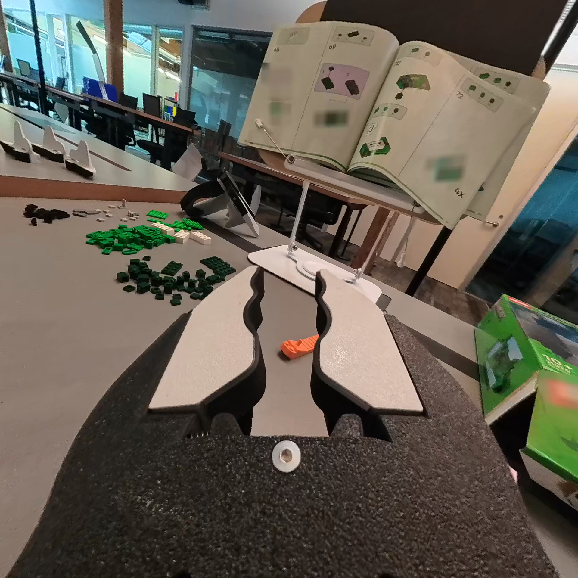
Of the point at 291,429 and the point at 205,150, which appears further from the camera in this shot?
the point at 205,150

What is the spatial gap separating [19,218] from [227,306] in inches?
16.02

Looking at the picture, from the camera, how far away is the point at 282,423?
0.582 ft

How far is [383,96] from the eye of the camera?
0.315 m

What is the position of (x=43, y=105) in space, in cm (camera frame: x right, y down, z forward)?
(-328.5, -245.5, 324.5)

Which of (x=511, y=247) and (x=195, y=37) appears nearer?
(x=511, y=247)

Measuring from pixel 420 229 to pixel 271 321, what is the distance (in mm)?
3692

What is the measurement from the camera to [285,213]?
4.071 meters

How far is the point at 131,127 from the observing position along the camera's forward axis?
11.727 feet

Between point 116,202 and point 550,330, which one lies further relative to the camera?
point 116,202

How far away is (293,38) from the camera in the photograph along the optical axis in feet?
1.166

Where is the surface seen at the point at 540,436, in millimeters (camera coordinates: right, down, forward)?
(179, 105, 173)

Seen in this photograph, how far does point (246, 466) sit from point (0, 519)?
0.462 ft

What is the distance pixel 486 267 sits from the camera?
3102 millimetres

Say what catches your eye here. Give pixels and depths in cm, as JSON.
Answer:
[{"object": "orange brick separator", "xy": [297, 345], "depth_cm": 24.3}, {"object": "open instruction book", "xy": [391, 103], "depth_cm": 30.5}]

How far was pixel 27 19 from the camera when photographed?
441.6 centimetres

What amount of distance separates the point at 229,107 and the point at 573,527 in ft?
18.922

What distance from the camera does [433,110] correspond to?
0.301m
